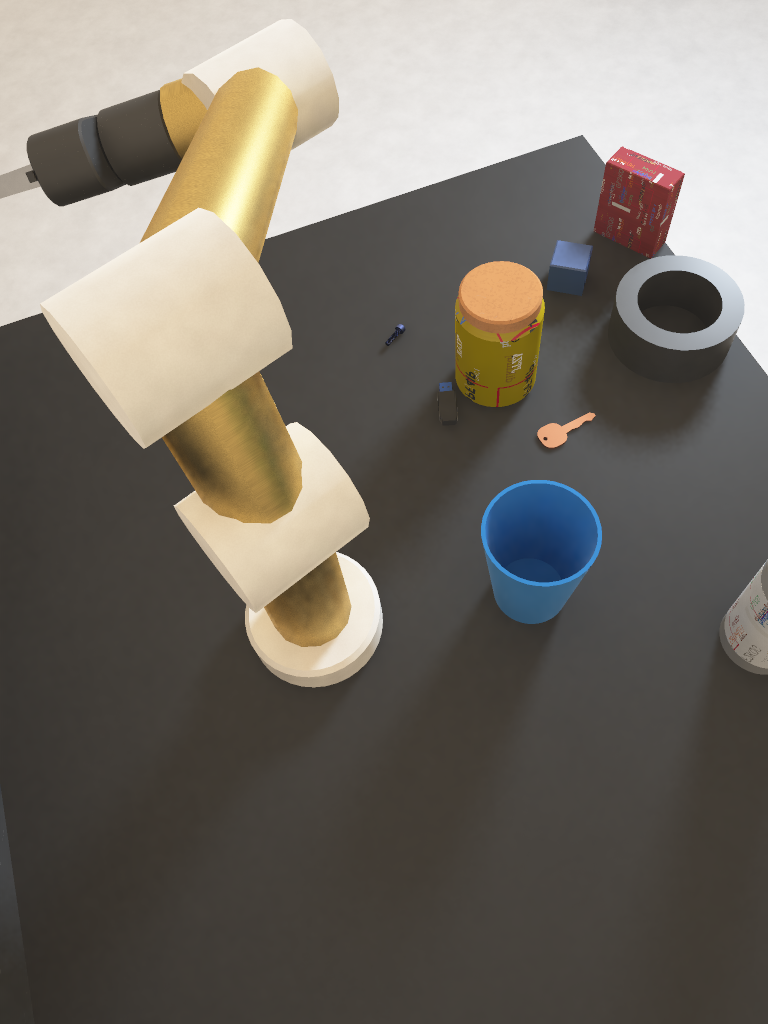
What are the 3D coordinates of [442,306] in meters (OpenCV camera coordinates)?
(0.060, -0.209, 0.853)

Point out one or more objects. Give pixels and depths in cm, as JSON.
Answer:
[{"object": "jar", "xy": [498, 333], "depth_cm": 69.5}, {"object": "cup", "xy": [538, 547], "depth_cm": 69.3}]

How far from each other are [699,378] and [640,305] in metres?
0.095

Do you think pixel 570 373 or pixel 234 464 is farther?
pixel 570 373

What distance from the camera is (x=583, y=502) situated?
0.614 metres

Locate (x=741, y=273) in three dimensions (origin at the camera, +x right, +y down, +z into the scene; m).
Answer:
(0.786, -0.524, 1.842)

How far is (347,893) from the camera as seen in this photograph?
60.1cm

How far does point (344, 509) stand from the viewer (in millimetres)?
506

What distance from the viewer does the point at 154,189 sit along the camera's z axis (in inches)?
83.46

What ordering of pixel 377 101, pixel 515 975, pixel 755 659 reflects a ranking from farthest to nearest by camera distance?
pixel 377 101
pixel 755 659
pixel 515 975

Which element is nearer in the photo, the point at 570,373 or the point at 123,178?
the point at 123,178

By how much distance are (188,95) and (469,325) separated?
28.0 cm

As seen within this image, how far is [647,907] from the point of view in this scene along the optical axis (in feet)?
1.909

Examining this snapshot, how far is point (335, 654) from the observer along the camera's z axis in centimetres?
65.0

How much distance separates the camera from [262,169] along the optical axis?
1.705 ft

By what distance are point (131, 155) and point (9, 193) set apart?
0.116 meters

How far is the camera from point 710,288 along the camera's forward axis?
78.4cm

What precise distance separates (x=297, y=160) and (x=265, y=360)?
1.898 metres
